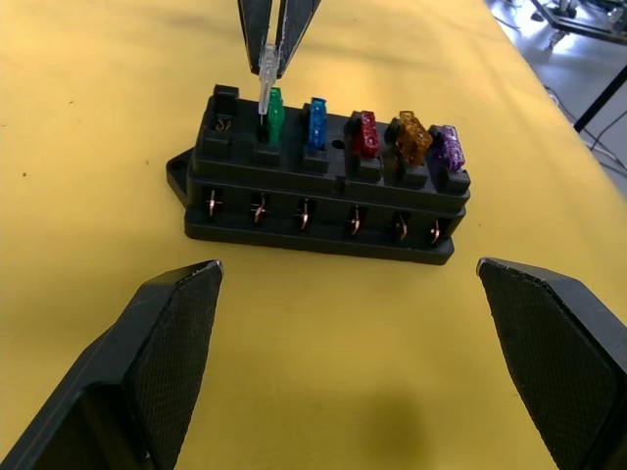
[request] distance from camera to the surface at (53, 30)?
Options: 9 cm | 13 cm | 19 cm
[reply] 19 cm
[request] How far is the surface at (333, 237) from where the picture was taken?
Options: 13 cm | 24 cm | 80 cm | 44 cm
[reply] 13 cm
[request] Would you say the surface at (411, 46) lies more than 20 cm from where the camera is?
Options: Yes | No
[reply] Yes
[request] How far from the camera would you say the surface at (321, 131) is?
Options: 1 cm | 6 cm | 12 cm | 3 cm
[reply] 12 cm
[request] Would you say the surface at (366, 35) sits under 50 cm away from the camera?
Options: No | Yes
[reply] Yes
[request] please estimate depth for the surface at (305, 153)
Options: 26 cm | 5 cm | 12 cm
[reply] 12 cm
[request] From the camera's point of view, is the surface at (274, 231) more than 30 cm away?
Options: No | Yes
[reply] No
